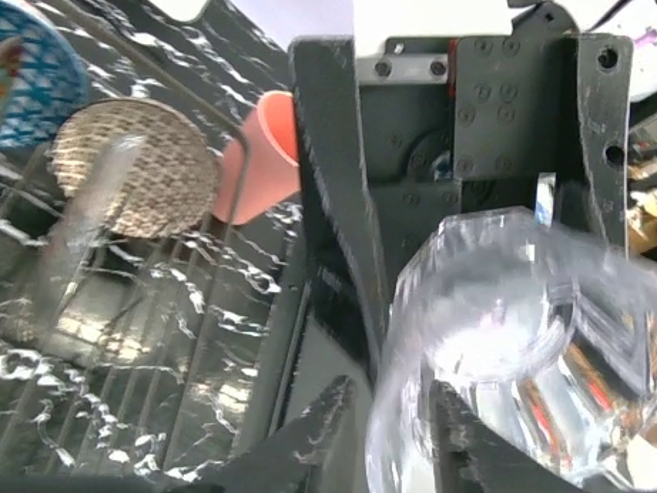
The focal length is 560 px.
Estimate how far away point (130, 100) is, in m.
0.393
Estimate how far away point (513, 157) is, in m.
0.204
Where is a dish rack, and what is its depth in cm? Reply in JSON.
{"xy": [113, 406], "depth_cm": 42.5}
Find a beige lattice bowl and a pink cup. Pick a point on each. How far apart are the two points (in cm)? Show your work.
Beige lattice bowl: at (167, 193), depth ≈ 45.5 cm
Pink cup: at (268, 128), depth ≈ 52.6 cm
Offset across the image ≈ 10.2 cm
Depth offset = 52.6 − 45.5 = 7.1 cm
Straight-line distance = √(offset across the image² + depth offset²) = √(10.2² + 7.1²) = 12.4 cm
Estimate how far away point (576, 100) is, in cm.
18.8
